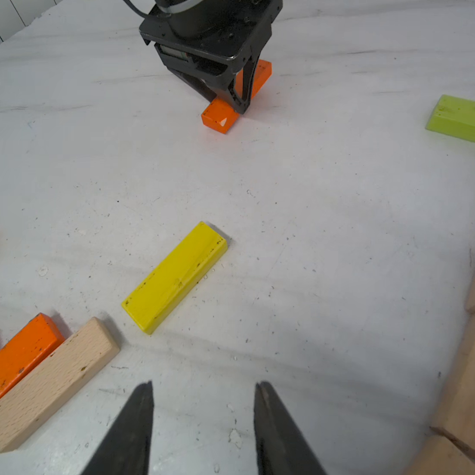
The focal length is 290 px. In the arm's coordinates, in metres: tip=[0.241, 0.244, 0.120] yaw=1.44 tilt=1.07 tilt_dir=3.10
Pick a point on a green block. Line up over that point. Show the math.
Green block: at (473, 121)
Spot straight below the gripper: (230, 420)
Error right in the picture: about 0.216 m
Error up in the picture: about 0.198 m
Picture right, in the arm's axes = (cos(yaw), sin(yaw)) = (cos(1.44), sin(1.44)) = (0.130, 0.991)
Picture up, in the arm's axes = (-sin(yaw), cos(yaw)) = (-0.991, 0.130)
Move = error right * picture right + error up * picture up = 0.216 * (0.130, 0.991) + 0.198 * (-0.991, 0.130) = (-0.168, 0.240) m
Target = tip + move = (0.241, 0.244) + (-0.168, 0.240) = (0.073, 0.484) m
Length of the move = sqrt((-0.168)^2 + 0.240^2) = 0.293 m
Lined up before the move (within 0.02 m)? 0.293 >= 0.02, so no
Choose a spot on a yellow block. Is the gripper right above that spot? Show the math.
Yellow block: at (174, 277)
Spot straight below the gripper: (230, 420)
Error right in the picture: about -0.037 m
Error up in the picture: about 0.086 m
Picture right, in the arm's axes = (cos(yaw), sin(yaw)) = (cos(1.44), sin(1.44)) = (0.130, 0.991)
Picture up, in the arm's axes = (-sin(yaw), cos(yaw)) = (-0.991, 0.130)
Move = error right * picture right + error up * picture up = -0.037 * (0.130, 0.991) + 0.086 * (-0.991, 0.130) = (-0.090, -0.025) m
Target = tip + move = (0.241, 0.244) + (-0.090, -0.025) = (0.151, 0.219) m
Length of the move = sqrt((-0.090)^2 + (-0.025)^2) = 0.093 m
Lined up (within 0.02 m)? 0.093 >= 0.02, so no
